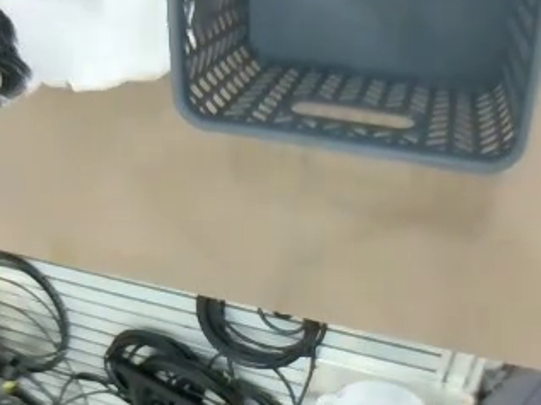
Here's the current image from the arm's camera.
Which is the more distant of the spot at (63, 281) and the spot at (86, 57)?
spot at (63, 281)
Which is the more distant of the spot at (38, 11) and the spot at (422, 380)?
spot at (422, 380)
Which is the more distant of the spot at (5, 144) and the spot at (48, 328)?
spot at (48, 328)
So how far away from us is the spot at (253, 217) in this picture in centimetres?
58.6
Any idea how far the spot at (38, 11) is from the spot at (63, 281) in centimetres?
57.7
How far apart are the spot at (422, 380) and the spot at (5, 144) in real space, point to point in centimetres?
60.4
